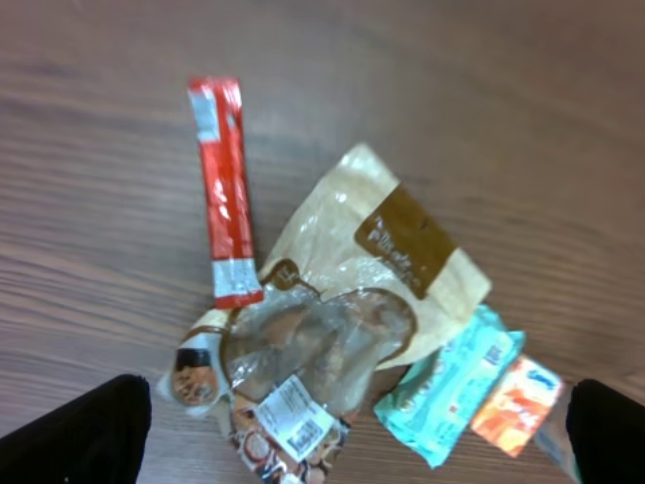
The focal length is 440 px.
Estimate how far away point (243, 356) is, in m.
0.300
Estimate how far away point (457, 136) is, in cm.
34.5
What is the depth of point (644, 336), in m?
0.408
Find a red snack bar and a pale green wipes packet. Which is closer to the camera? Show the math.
Red snack bar: pixel (214, 92), depth ≈ 29.9 cm
Pale green wipes packet: pixel (426, 410), depth ≈ 33.4 cm
Depths: 29.9 < 33.4
Closer: red snack bar
